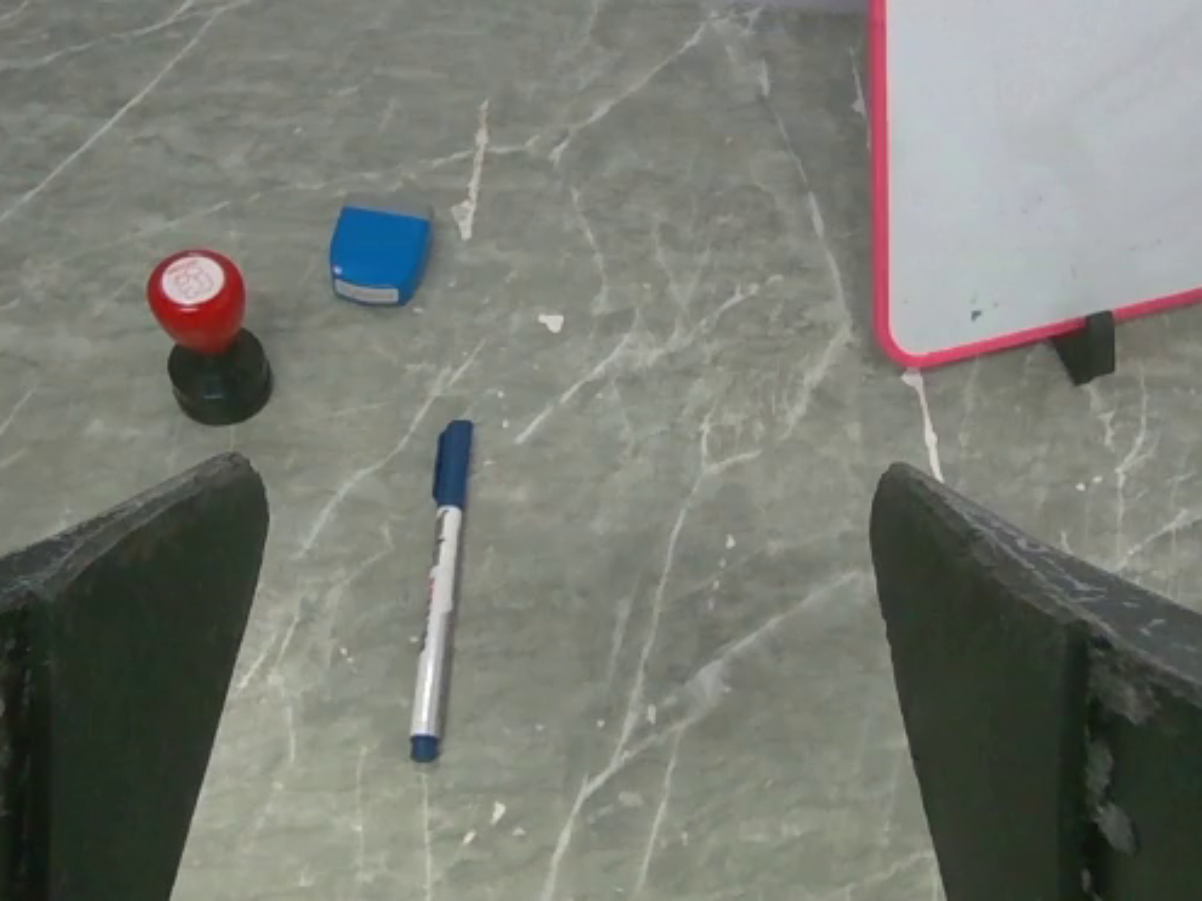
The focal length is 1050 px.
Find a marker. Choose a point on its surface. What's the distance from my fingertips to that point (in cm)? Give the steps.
Where the fingertips would meet: pixel (563, 477), depth: about 14.9 cm
Marker: pixel (455, 443), depth: about 45.0 cm
Forward = object depth - fingertip depth = 45.0 - 14.9 = 30.1 cm
Right of the fingertips: about -5.9 cm
Down from the fingertips: about 2.1 cm
Total distance = sqrt(forward^2 + right^2 + down^2) = sqrt(30.1^2 + (-5.9)^2 + 2.1^2) = 30.7 cm
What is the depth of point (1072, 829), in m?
0.085
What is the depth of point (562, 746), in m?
0.390
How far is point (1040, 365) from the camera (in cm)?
52.6
